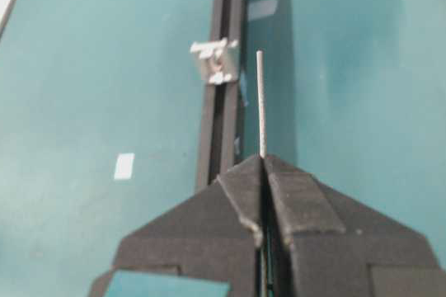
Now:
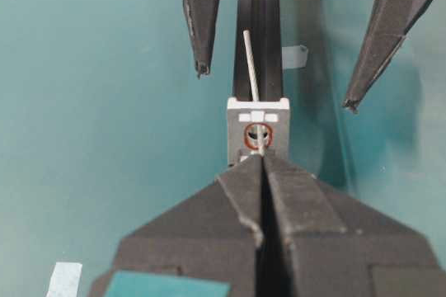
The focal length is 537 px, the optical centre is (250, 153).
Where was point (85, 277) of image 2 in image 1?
[138, 161]
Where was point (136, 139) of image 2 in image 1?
[165, 79]
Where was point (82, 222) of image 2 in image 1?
[135, 131]
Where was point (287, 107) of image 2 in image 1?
[226, 43]
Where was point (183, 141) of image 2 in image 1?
[193, 76]
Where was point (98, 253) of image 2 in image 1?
[145, 147]
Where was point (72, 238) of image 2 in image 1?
[130, 141]
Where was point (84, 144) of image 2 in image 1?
[134, 86]
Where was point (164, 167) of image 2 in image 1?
[182, 94]
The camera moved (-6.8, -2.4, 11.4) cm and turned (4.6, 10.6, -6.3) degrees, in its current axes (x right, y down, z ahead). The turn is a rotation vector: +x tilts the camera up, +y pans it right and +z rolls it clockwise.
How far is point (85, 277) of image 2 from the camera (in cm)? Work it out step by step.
Same point in image 1: (138, 161)
Lens distortion: small
Without the rotation = (138, 161) rotated by (-4.6, -10.6, 6.3) degrees = (26, 187)
Parallax in y = 187 − 277 = -90 px
Pixels from centre = 187 − 153 = 34 px
Depth = (focal length × move down − pixels from centre × move ahead) / parallax = (537 × (-2.4) − 34 × 11.4) / (-90) = (-1288.8 − 387.6) / (-90) = -1676.4 / (-90) = 18.6 cm
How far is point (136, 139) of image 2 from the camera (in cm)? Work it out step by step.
Same point in image 1: (165, 79)
Lens distortion: small
Without the rotation = (165, 79) rotated by (-4.6, -10.6, 6.3) degrees = (67, 105)
Parallax in x = 67 − 136 = -69 px
Pixels from centre = 67 − 250 = -183 px
Depth = (focal length × move right − pixels from centre × move ahead) / parallax = (537 × (-6.8) − (-183) × 11.4) / (-69) = (-3651.6 − (-2086.2)) / (-69) = -1565.4 / (-69) = 22.7 cm
